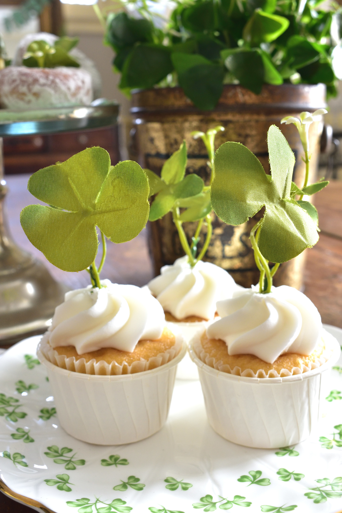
### How wide is the fabric shamrock pick @ x=262, y=192, for grasping purposes?
[A] 32 mm
[B] 51 mm
[C] 12 mm
[D] 20 mm
B

### which one is more distant the white frosting swirl @ x=106, y=318 or the fabric shamrock pick @ x=262, y=192
[A] the white frosting swirl
[B] the fabric shamrock pick
A

### Estimate the physical length of the cupcake @ x=102, y=315 from the picture.
[A] 135 mm
[B] 214 mm
A

